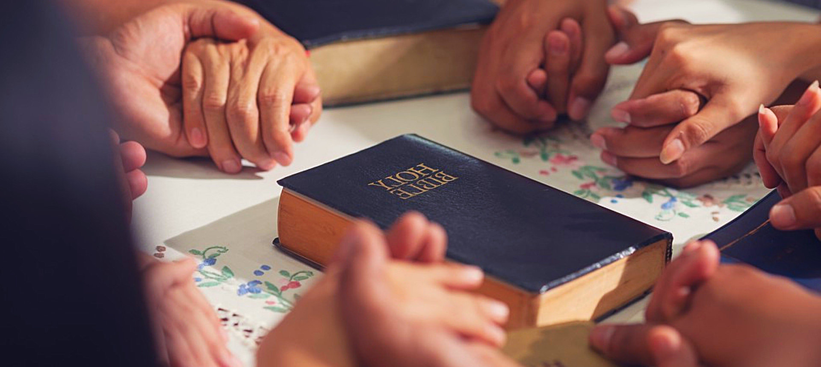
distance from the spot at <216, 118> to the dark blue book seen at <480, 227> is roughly 228mm
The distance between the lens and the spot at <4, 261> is 535mm.
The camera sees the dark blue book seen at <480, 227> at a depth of 751mm.
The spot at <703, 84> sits 890mm from the camera.
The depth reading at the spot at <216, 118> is 908mm.
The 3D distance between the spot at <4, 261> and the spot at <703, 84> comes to 486mm.
